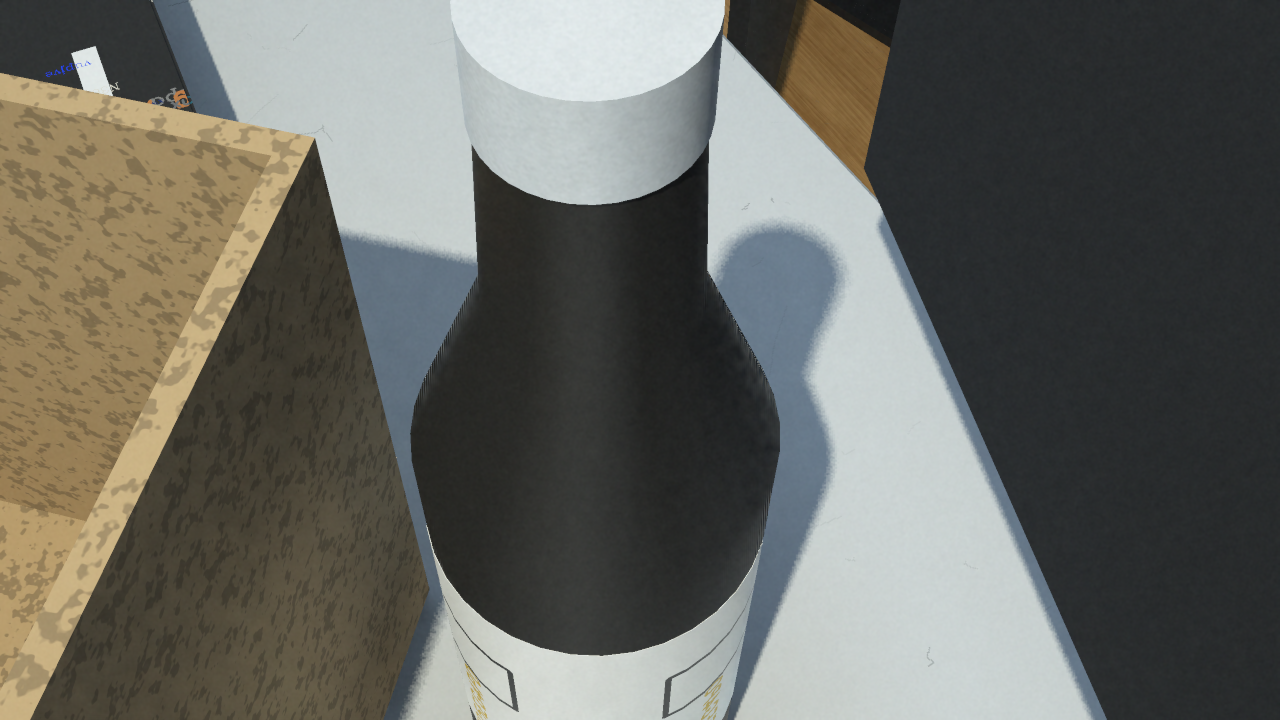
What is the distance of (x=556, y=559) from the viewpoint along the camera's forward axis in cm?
21.8

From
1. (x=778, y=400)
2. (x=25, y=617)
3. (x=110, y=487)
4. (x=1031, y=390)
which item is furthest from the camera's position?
(x=778, y=400)

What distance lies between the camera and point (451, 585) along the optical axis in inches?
9.77

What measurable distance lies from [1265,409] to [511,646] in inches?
4.88

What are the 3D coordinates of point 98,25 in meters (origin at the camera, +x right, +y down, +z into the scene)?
(-0.158, -0.097, 0.429)

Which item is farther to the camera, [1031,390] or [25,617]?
[25,617]

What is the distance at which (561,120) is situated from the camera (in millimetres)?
155

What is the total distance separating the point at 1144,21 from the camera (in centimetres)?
20.6

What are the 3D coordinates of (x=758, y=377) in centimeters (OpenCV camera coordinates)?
(1.9, 0.3, 23.0)

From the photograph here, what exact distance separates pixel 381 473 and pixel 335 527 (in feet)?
0.083

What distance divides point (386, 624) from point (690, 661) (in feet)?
0.338

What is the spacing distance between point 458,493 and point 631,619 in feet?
0.113

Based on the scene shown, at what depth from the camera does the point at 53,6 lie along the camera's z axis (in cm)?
43.2

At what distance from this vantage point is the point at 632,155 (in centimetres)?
16.1

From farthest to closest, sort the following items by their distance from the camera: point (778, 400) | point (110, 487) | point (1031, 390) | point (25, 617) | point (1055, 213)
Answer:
point (778, 400), point (25, 617), point (1031, 390), point (1055, 213), point (110, 487)

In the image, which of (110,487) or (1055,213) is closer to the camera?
(110,487)

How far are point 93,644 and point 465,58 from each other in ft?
0.301

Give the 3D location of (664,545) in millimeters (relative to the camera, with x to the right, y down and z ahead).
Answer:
(4, 28, 219)

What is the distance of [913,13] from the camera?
0.289 metres

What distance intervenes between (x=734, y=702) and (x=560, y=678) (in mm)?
115

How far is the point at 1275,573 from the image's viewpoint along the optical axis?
202 mm

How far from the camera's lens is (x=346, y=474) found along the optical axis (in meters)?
0.281
